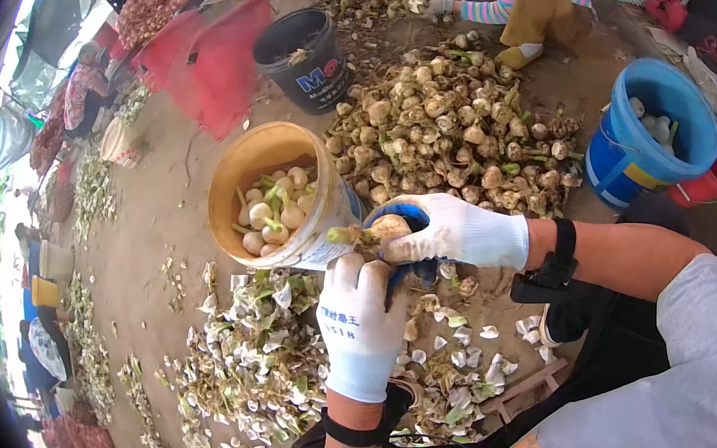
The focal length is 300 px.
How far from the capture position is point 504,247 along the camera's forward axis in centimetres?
26.4

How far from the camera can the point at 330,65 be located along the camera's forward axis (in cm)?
92.1

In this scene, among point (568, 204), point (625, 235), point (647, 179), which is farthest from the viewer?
point (568, 204)

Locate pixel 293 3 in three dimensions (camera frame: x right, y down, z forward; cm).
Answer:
(-52.3, -143.9, 160.6)

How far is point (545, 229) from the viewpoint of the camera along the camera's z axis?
24.9cm

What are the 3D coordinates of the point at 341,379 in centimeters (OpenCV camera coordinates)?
(-2.5, 15.9, 28.3)

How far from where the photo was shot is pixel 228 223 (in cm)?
71.1

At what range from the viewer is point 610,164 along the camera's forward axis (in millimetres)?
576

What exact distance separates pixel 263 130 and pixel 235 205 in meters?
0.208

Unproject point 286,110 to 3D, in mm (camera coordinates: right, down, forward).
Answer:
(-325, -474, 1212)

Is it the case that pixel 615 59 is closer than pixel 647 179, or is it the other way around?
pixel 647 179

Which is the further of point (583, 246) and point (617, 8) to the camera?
point (617, 8)

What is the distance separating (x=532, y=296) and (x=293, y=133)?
0.662 m

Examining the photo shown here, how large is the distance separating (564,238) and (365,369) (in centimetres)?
23.1

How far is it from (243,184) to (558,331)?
853 millimetres

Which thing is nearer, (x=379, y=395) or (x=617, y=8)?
(x=379, y=395)

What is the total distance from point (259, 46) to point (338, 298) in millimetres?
988

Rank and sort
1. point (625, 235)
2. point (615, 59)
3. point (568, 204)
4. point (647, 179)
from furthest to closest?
point (615, 59) > point (568, 204) > point (647, 179) > point (625, 235)

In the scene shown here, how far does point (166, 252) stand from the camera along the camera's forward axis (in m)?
1.288

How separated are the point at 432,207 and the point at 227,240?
20.17 inches

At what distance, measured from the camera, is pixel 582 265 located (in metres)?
0.237

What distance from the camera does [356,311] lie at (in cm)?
26.1

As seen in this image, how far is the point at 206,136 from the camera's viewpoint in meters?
1.361
